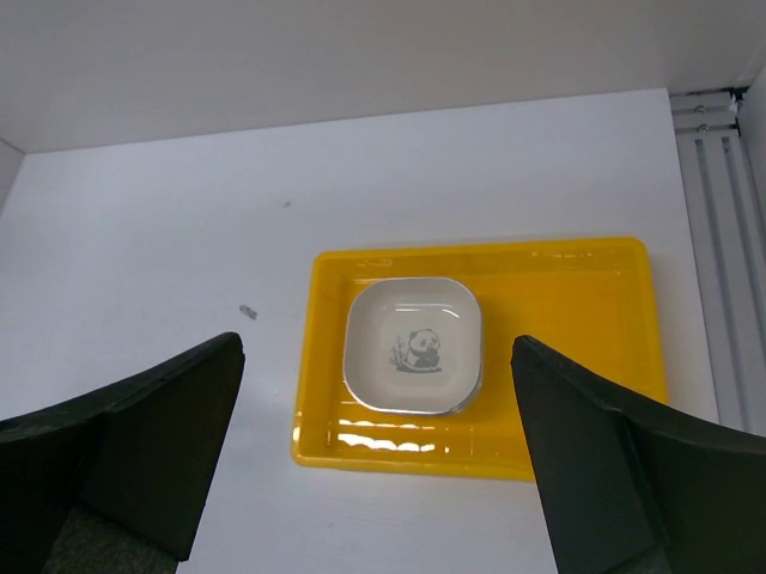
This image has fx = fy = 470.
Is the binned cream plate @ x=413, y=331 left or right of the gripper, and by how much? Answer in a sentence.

Seen from the wrist camera, the binned cream plate @ x=413, y=331 is offset from the fingertips by 2.7cm to the right.

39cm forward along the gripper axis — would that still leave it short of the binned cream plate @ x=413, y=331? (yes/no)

No.

